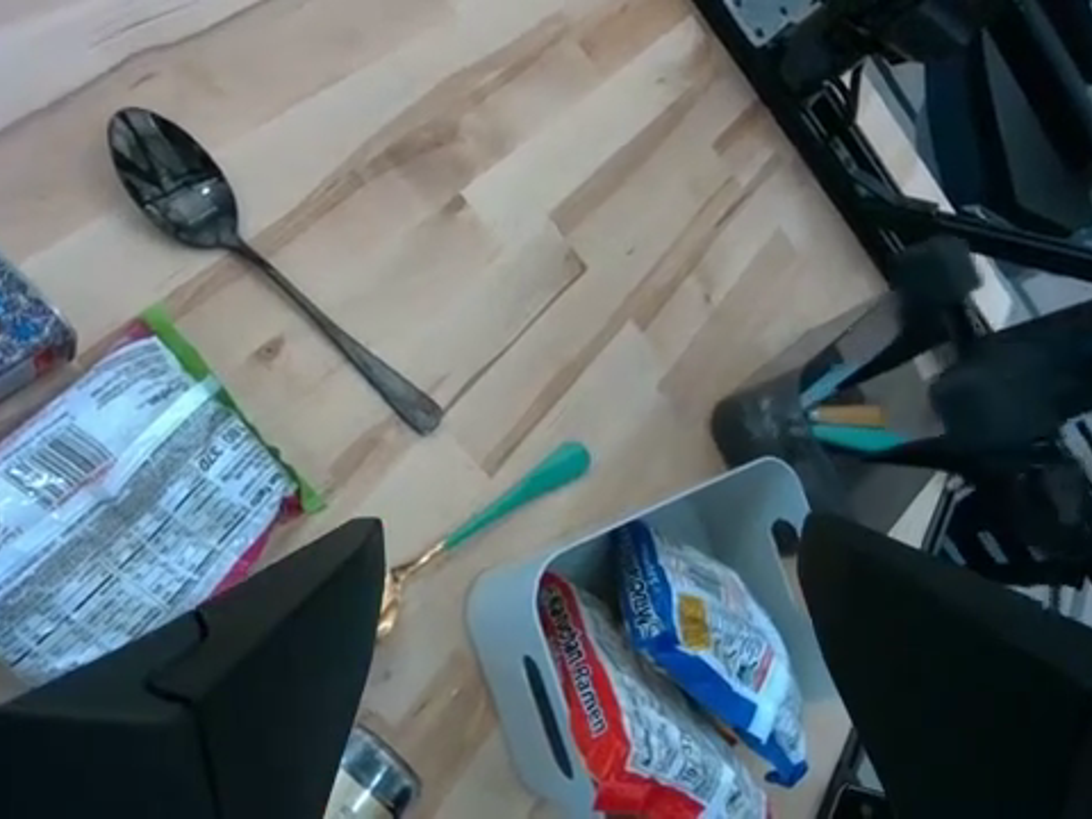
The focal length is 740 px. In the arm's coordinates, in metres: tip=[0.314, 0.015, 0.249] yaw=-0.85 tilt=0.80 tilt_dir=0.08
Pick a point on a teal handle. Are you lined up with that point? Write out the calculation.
Teal handle: at (563, 467)
Where the gripper would land, going straight down: (240, 591)
Offset right in the image ≈ 0.172 m
Offset up in the image ≈ 0.074 m
Image right, in the arm's axes = (cos(yaw), sin(yaw)) = (cos(-0.85), sin(-0.85)) = (0.660, -0.751)
Image up, in the arm's axes = (-sin(yaw), cos(yaw)) = (0.751, 0.660)
Move = offset right · image right + offset up · image up = 0.172 · (0.660, -0.751) + 0.074 · (0.751, 0.660) = (0.169, -0.080) m
New position = tip + move = (0.314, 0.015) + (0.169, -0.080) = (0.483, -0.065) m
Distance to move = √(0.169² + (-0.080)²) = 0.187 m
Lined up (within 0.02 m)? 0.187 ≥ 0.02, so no
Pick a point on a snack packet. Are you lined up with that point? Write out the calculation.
Snack packet: at (699, 629)
Where the gripper would land, going straight down: (240, 591)
Offset right in the image ≈ 0.190 m
Offset up in the image ≈ -0.017 m
Image right, in the arm's axes = (cos(yaw), sin(yaw)) = (cos(-0.85), sin(-0.85)) = (0.660, -0.751)
Image up, in the arm's axes = (-sin(yaw), cos(yaw)) = (0.751, 0.660)
Move = offset right · image right + offset up · image up = 0.190 · (0.660, -0.751) + (-0.017) · (0.751, 0.660) = (0.113, -0.154) m
New position = tip + move = (0.314, 0.015) + (0.113, -0.154) = (0.427, -0.139) m
Distance to move = √(0.113² + (-0.154)²) = 0.191 m
Lined up (within 0.02 m)? 0.191 ≥ 0.02, so no
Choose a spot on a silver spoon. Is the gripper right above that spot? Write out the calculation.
Silver spoon: at (169, 174)
Where the gripper would land, going straight down: (240, 591)
Offset right in the image ≈ -0.053 m
Offset up in the image ≈ 0.178 m
Image right, in the arm's axes = (cos(yaw), sin(yaw)) = (cos(-0.85), sin(-0.85)) = (0.660, -0.751)
Image up, in the arm's axes = (-sin(yaw), cos(yaw)) = (0.751, 0.660)
Move = offset right · image right + offset up · image up = -0.053 · (0.660, -0.751) + 0.178 · (0.751, 0.660) = (0.099, 0.157) m
New position = tip + move = (0.314, 0.015) + (0.099, 0.157) = (0.413, 0.172) m
Distance to move = √(0.099² + 0.157²) = 0.186 m
Lined up (within 0.02 m)? 0.186 ≥ 0.02, so no
